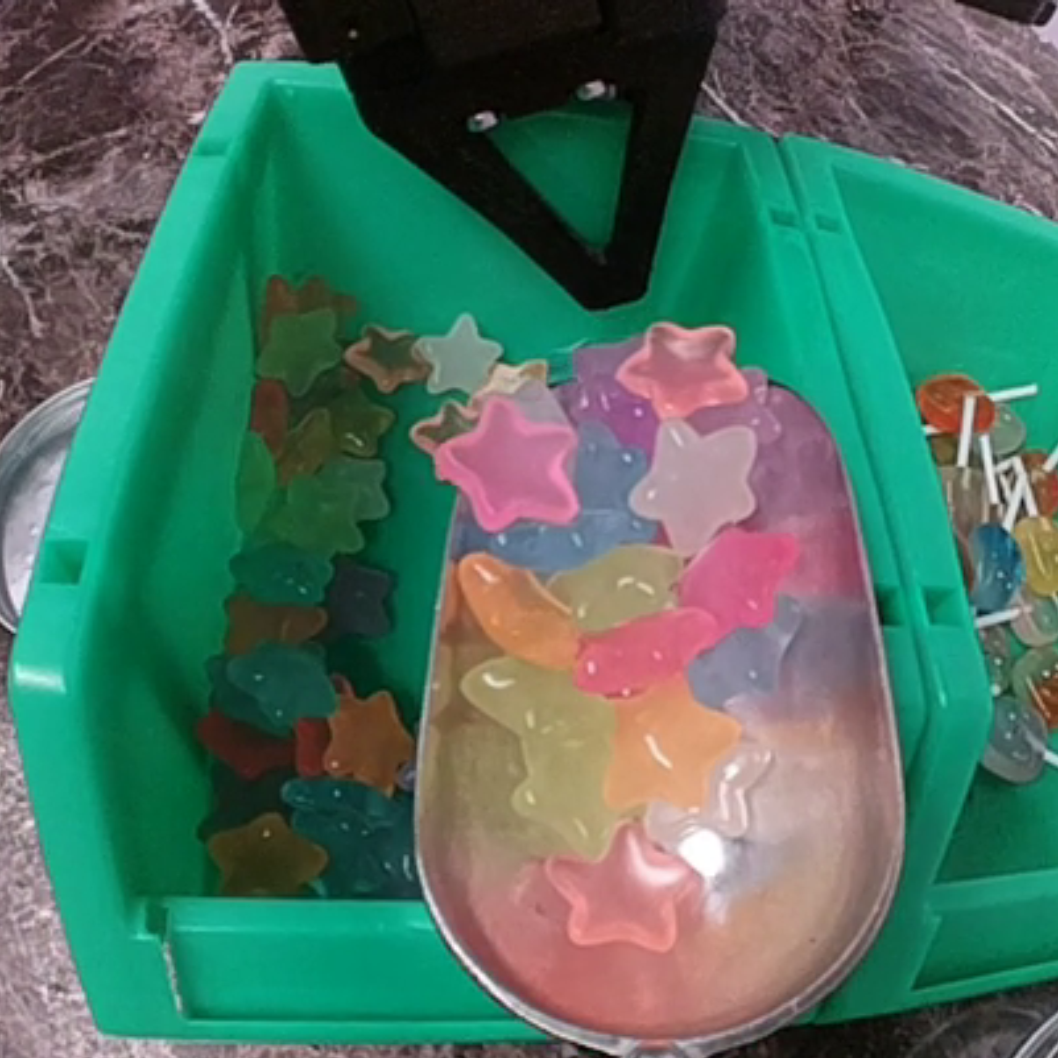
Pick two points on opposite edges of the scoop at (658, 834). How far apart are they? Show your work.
Real size ≈ 5.5 cm
Edges: (424, 880), (901, 788)
Size in pixels = √((901 − 424)² + (880 − 788)²) = 486 px
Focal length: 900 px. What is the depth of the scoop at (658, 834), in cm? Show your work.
Depth = focal length × real size ÷ size in pixels = 900 × 5.5 ÷ 486 = 10.2 cm
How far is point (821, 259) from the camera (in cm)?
16.9
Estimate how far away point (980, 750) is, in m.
0.128
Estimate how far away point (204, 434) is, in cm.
14.3
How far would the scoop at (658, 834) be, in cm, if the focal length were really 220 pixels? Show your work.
Depth = focal length × real size ÷ size in pixels = 220 × 5.5 ÷ 486 = 2.5 cm
